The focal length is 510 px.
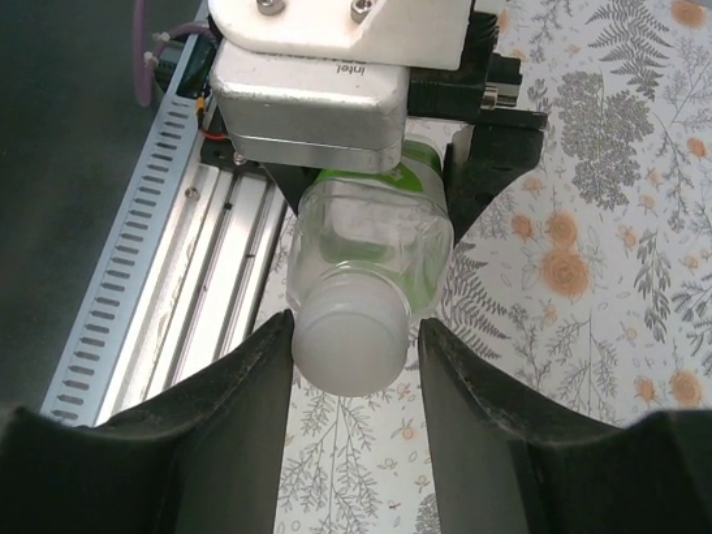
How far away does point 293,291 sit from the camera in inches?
7.00

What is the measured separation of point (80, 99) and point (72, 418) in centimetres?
27.4

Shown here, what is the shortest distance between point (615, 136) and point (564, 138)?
2.21 inches

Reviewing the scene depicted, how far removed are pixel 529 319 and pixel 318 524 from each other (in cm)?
23.7

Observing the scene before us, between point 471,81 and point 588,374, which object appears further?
point 588,374

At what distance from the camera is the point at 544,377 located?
0.428 metres

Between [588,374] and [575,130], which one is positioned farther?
[575,130]

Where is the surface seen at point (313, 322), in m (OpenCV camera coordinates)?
(-0.012, 0.015, 0.140)

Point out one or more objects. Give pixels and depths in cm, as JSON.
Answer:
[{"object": "white cap", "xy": [349, 349], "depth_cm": 14.0}]

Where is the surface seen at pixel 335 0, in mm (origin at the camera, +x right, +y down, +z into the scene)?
(-4, -55, 105)

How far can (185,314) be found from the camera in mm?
410

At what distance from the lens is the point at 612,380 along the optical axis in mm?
434

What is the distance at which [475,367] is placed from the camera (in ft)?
0.338

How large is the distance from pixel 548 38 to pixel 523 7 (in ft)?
0.149

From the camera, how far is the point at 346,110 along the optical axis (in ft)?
0.346

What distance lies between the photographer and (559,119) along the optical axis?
507mm

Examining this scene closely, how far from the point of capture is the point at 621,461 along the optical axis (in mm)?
38

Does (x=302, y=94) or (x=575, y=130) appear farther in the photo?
(x=575, y=130)
